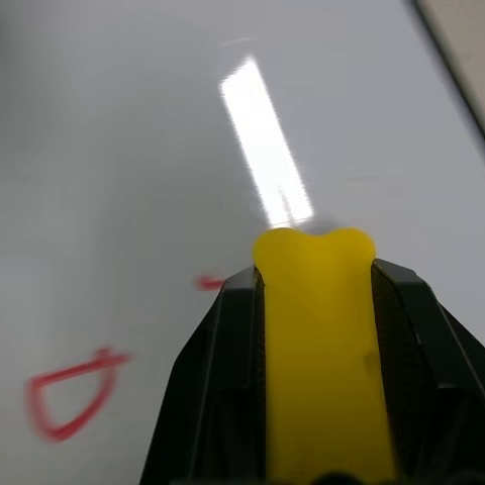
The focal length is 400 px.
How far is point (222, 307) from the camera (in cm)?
7.5
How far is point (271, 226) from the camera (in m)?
0.12
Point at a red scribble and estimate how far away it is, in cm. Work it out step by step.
Pixel: (105, 363)
Edge pixels: (30, 416), (115, 380)
Apparent span = sqrt((115 - 30)^2 + (416 - 380)^2) = 92 px
Physical span ≈ 2.2 cm
Distance from the camera = focal length * physical span / apparent span = 400 * 2.2 / 92 = 9.6 cm
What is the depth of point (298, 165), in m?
0.12
